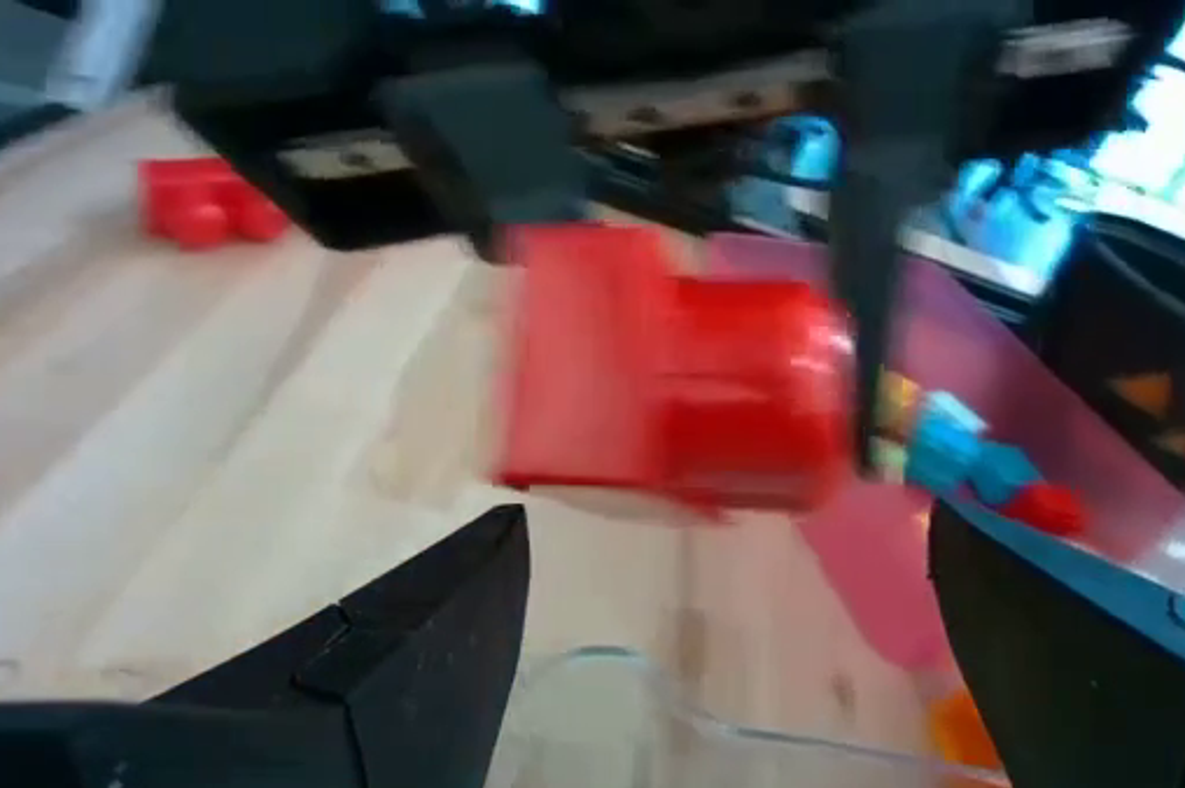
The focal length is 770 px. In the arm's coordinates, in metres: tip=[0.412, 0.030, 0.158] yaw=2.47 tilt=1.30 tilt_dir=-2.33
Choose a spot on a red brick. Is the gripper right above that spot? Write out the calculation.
Red brick: at (675, 385)
Where the gripper would land: (750, 545)
Error right in the image ≈ -0.018 m
Error up in the image ≈ -0.004 m
Image right, in the arm's axes = (cos(yaw), sin(yaw)) = (cos(2.47), sin(2.47)) = (-0.783, 0.622)
Image up, in the arm's axes = (-sin(yaw), cos(yaw)) = (-0.622, -0.783)
Move = error right × image right + error up × image up = -0.018 × (-0.783, 0.622) + (-0.004) × (-0.622, -0.783) = (0.017, -0.008) m
New position = tip + move = (0.412, 0.030) + (0.017, -0.008) = (0.429, 0.022) m
Distance to move = √(0.017² + (-0.008)²) = 0.019 m
Lined up (within 0.02 m)? 0.019 < 0.02, so yes
